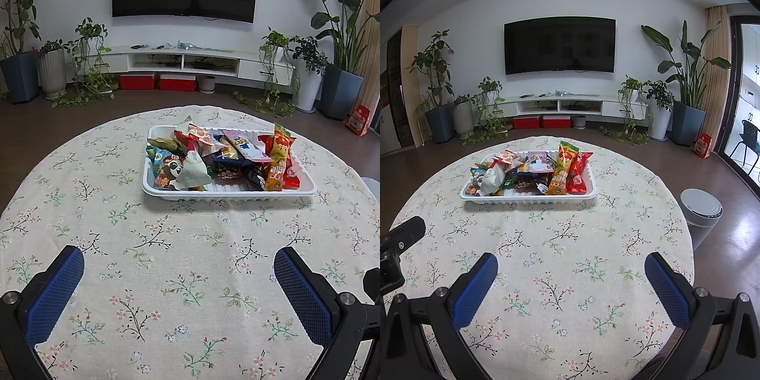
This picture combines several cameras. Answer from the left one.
- camera depth of the white tray at (229,196): 308 mm
- larger camera distance the floral cloth at (186,261) or the orange packet at (279,165): The orange packet
- depth reading for the white packet at (191,173): 306 mm
- lens-to-surface at (50,121) distance: 1521 mm
- sensor-to-surface at (260,223) distance: 312 mm
- the surface at (247,334) range from camera: 196 mm
- estimated depth of the surface at (165,0): 1567 mm
- closer one (the surface at (88,43), the surface at (339,173)): The surface at (339,173)
